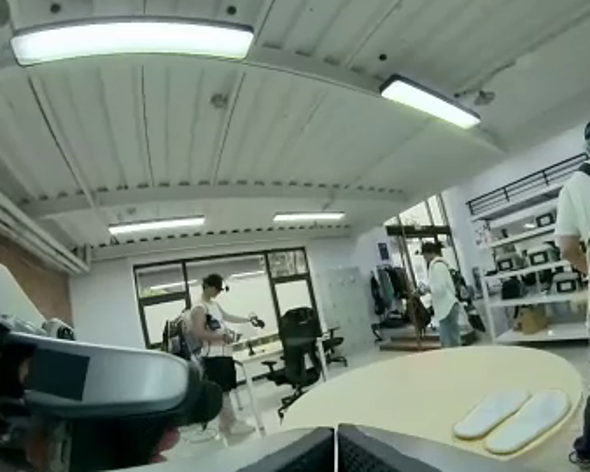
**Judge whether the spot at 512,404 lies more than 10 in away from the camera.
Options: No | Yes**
Yes

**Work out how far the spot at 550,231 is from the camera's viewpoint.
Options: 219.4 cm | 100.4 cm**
219.4 cm

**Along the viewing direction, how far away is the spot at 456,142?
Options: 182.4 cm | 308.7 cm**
308.7 cm

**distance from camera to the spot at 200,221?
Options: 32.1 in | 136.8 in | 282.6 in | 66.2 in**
136.8 in

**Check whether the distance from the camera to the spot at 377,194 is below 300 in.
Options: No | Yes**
Yes

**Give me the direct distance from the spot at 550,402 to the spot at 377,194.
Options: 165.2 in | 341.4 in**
165.2 in

